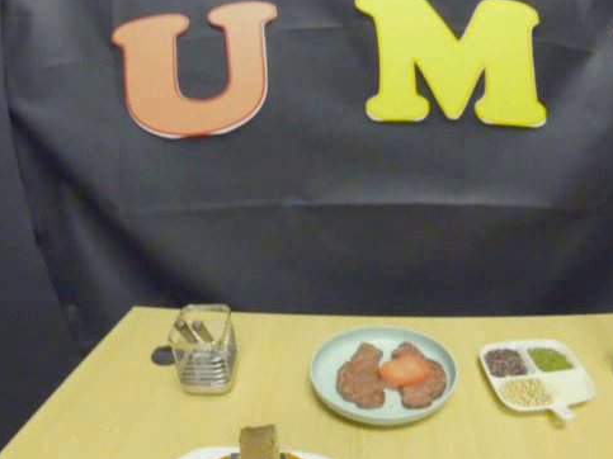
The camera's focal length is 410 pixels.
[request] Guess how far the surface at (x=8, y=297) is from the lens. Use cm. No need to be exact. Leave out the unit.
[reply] 65
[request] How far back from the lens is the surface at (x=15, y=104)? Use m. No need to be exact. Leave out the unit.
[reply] 0.63
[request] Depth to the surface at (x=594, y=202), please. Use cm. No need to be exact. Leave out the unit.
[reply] 71
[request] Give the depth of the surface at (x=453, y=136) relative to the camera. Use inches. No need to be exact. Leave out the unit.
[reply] 28
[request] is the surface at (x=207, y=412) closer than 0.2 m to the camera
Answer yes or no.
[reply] no
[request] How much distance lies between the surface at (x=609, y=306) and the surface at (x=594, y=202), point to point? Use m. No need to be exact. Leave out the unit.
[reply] 0.31
